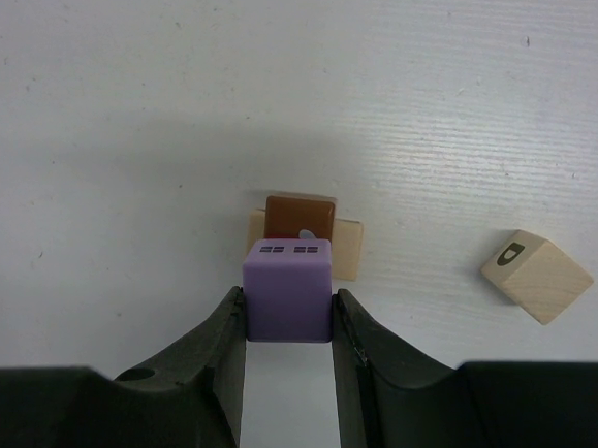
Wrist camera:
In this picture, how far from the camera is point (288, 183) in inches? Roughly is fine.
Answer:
9 inches
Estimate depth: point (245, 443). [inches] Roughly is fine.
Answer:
9 inches
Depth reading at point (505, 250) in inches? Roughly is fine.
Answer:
8 inches
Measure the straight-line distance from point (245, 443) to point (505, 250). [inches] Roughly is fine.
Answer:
7 inches
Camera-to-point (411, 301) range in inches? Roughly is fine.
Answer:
9 inches
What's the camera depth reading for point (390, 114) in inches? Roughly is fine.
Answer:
8 inches
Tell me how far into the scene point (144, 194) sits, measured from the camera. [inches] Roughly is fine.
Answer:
9 inches
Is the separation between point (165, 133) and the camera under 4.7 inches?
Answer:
no
